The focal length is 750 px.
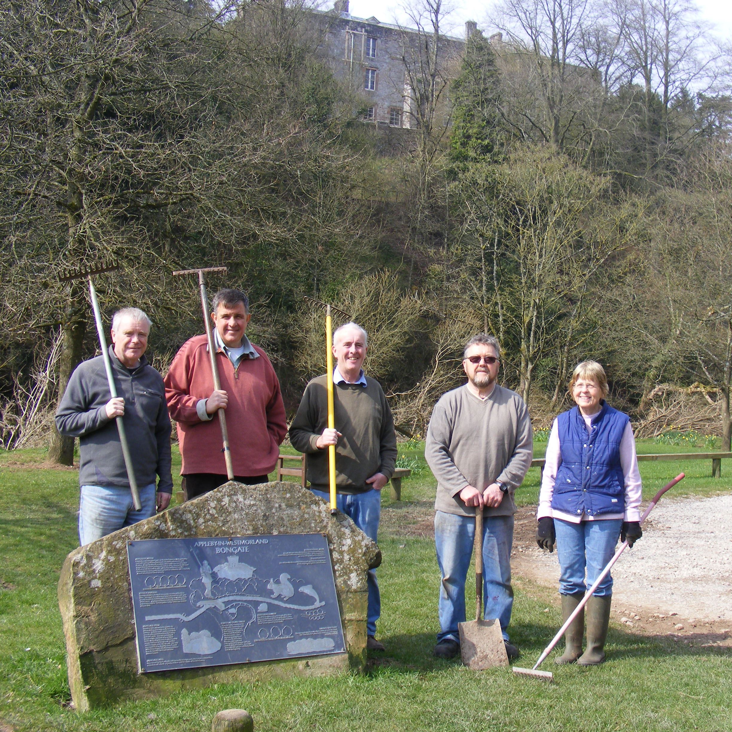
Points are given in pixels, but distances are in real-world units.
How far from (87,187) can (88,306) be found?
1922 mm

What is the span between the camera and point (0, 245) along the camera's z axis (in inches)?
471

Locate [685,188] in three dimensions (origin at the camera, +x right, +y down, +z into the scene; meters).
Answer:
(13.04, -7.23, 30.50)

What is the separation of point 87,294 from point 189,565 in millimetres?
8760

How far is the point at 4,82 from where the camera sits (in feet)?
37.4

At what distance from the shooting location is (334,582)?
4309mm

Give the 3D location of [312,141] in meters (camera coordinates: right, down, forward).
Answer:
(-1.56, -6.54, 21.75)

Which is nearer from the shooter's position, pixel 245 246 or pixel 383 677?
pixel 383 677

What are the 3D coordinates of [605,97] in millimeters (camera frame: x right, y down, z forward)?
(10468, -11724, 32688)

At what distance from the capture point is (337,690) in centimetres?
395

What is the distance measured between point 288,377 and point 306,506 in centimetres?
1850

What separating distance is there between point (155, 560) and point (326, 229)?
18919mm

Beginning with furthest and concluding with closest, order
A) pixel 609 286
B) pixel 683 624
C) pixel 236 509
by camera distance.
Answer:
pixel 609 286 > pixel 683 624 > pixel 236 509

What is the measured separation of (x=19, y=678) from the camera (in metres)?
4.10

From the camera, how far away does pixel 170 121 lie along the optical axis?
13.8m

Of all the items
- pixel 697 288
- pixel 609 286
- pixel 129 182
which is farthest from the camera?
pixel 609 286

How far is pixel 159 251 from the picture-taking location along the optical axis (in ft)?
47.0

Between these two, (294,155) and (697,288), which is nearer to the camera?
(294,155)

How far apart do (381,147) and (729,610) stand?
96.6 feet

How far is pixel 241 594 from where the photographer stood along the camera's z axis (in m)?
4.07

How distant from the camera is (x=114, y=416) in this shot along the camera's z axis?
4031 millimetres

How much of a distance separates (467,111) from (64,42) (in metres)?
20.4

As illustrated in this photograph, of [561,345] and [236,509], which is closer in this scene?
[236,509]
